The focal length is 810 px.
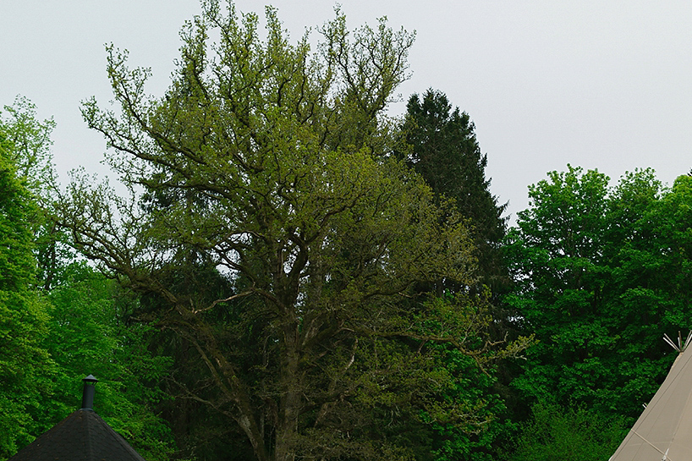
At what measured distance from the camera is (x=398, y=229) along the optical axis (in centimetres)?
2318

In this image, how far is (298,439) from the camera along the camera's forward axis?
23.3m

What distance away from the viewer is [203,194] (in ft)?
91.7

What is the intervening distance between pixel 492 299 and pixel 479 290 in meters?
1.99

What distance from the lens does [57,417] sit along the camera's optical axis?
28.1m

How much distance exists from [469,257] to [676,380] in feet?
30.4

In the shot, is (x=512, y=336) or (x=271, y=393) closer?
(x=271, y=393)

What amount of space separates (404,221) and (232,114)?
5819mm

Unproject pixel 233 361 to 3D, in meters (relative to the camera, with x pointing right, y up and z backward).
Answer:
(-4.38, -5.10, -31.72)

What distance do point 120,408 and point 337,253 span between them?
10938mm

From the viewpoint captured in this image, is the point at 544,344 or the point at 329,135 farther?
the point at 544,344

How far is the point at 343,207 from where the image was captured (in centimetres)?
2201

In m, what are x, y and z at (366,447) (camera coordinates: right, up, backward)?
(0.61, -6.44, -23.85)

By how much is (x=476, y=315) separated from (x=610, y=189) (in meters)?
15.1

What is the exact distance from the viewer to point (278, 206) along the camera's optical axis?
2347cm

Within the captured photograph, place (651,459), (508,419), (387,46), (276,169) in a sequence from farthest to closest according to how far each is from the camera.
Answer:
(508,419), (387,46), (276,169), (651,459)

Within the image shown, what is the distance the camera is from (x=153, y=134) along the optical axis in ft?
76.6

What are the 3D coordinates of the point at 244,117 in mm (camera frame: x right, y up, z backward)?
(-2813, 3136, -23072)

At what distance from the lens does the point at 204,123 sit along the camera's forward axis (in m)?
22.8

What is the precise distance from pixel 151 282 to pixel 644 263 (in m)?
19.7

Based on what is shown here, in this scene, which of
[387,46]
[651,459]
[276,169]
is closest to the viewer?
[651,459]

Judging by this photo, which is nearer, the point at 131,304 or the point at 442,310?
the point at 442,310

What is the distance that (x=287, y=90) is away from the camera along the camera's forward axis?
2406cm
